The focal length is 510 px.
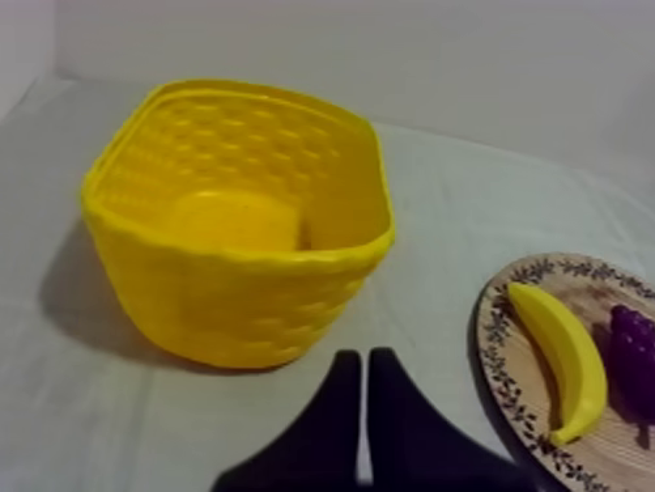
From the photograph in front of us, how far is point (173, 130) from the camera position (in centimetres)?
41.6

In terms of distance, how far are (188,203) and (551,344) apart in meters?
0.340

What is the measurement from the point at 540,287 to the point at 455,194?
0.541 feet

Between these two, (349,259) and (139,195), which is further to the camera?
(139,195)

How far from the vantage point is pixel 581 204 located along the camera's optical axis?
63.5cm

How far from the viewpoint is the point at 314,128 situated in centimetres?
44.6

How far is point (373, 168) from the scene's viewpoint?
1.239 feet

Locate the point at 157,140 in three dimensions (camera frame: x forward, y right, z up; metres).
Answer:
(0.397, -0.141, 0.087)

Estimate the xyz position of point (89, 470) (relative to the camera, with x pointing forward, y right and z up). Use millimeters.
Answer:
(249, -140, -129)

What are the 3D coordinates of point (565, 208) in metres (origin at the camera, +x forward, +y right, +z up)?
(0.615, 0.313, 0.050)

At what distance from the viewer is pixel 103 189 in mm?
303

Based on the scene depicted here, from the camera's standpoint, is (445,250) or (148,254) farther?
(445,250)

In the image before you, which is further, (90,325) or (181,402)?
(90,325)

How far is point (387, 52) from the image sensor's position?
2.075 feet

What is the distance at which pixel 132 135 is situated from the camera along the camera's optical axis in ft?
1.136

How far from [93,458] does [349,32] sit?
1.845ft

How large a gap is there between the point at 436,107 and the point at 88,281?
20.24 inches

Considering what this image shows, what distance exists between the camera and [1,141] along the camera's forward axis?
48.2 centimetres

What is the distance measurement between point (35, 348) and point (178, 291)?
0.135 meters

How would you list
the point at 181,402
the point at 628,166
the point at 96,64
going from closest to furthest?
1. the point at 181,402
2. the point at 96,64
3. the point at 628,166

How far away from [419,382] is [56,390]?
0.825 feet

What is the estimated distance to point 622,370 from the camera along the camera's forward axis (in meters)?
0.368

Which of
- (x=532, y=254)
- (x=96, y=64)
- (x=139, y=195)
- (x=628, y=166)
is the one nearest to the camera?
(x=139, y=195)
